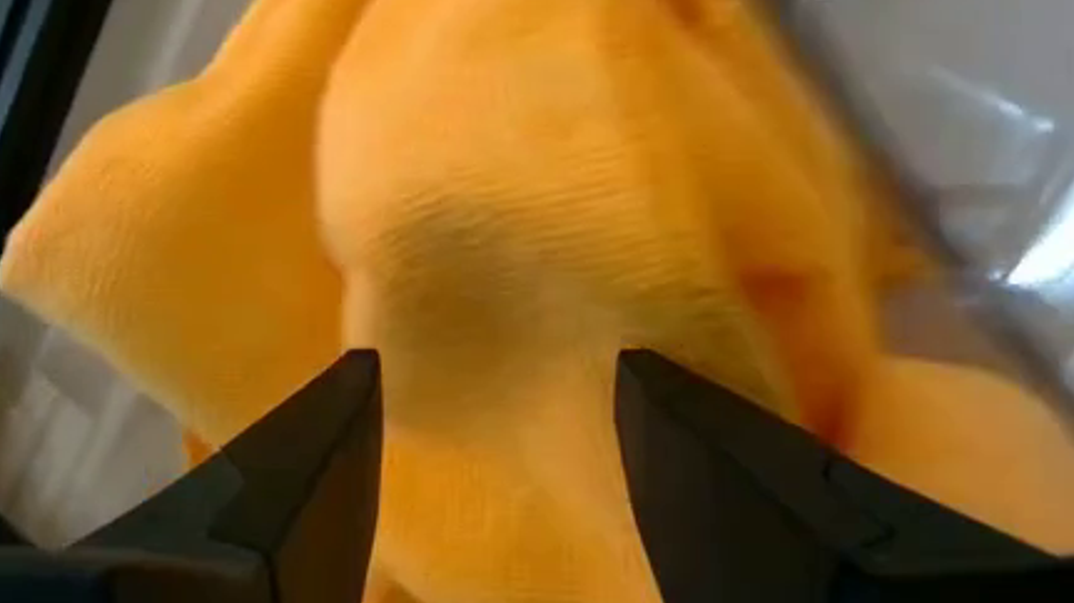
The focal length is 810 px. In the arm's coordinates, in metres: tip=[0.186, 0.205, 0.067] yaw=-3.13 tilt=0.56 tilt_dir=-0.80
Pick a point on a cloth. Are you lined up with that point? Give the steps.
Cloth: at (482, 325)
Where the gripper would land: (532, 372)
Error right in the picture ~ -0.007 m
Error up in the picture ~ 0.007 m
Picture right, in the arm's axes = (cos(yaw), sin(yaw)) = (cos(-3.13), sin(-3.13)) = (-1.000, -0.012)
Picture up, in the arm's axes = (-sin(yaw), cos(yaw)) = (0.012, -1.000)
Move = error right * picture right + error up * picture up = -0.007 * (-1.000, -0.012) + 0.007 * (0.012, -1.000) = (0.007, -0.007) m
Goal = tip + move = (0.186, 0.205) + (0.007, -0.007) = (0.193, 0.198) m
Distance to move = sqrt(0.007**2 + (-0.007)**2) = 0.010 m
Lined up (within 0.02 m)? 0.010 < 0.02, so yes
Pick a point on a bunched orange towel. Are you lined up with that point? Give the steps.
Bunched orange towel: at (494, 160)
Where the gripper would land: (532, 372)
Error right in the picture ~ -0.002 m
Error up in the picture ~ 0.031 m
Picture right, in the arm's axes = (cos(yaw), sin(yaw)) = (cos(-3.13), sin(-3.13)) = (-1.000, -0.012)
Picture up, in the arm's axes = (-sin(yaw), cos(yaw)) = (0.012, -1.000)
Move = error right * picture right + error up * picture up = -0.002 * (-1.000, -0.012) + 0.031 * (0.012, -1.000) = (0.002, -0.031) m
Goal = tip + move = (0.186, 0.205) + (0.002, -0.031) = (0.188, 0.174) m
Distance to move = sqrt(0.002**2 + (-0.031)**2) = 0.031 m
Lined up (within 0.02 m)? 0.031 >= 0.02, so no
